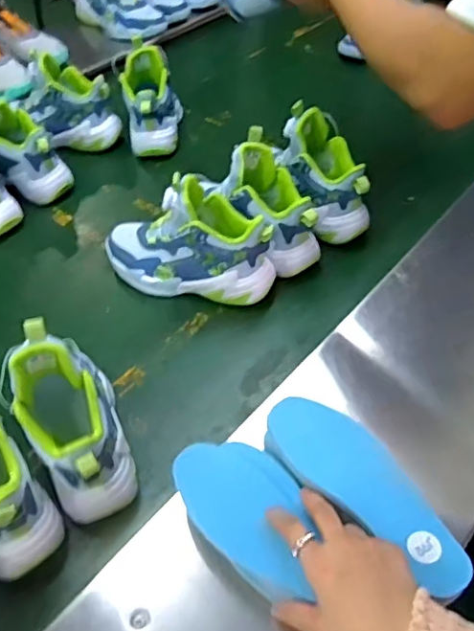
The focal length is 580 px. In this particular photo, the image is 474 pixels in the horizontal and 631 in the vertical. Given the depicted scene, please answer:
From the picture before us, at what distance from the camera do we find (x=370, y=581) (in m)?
0.401

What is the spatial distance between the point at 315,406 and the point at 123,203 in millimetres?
583

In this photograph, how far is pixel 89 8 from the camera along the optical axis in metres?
1.433

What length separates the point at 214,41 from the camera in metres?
1.541

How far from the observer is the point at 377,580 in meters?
0.400

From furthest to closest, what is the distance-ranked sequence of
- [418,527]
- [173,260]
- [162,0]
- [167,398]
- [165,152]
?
[162,0]
[165,152]
[173,260]
[167,398]
[418,527]

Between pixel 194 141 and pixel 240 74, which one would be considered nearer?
pixel 194 141

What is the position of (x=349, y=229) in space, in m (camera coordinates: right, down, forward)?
(0.160, -0.121, 0.833)

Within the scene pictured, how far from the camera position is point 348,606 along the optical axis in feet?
1.313

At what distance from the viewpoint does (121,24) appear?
1.346m

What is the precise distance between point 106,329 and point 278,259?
0.816 feet

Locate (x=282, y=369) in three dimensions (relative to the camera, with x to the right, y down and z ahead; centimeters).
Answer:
(5.6, 6.7, 69.8)

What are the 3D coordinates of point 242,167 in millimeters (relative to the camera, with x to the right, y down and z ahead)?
(7, -192, 766)

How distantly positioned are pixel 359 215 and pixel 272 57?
79.1 centimetres

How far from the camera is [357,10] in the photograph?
0.601 metres

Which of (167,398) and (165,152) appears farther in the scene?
(165,152)

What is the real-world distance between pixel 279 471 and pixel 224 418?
0.144m

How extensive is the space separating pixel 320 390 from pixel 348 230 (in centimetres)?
29.6

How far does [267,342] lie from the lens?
722 millimetres

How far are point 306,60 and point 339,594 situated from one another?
127.4cm

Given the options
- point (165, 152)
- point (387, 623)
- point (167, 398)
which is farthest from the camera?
point (165, 152)

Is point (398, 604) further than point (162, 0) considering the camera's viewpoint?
No

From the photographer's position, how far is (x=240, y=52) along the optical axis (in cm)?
149.9
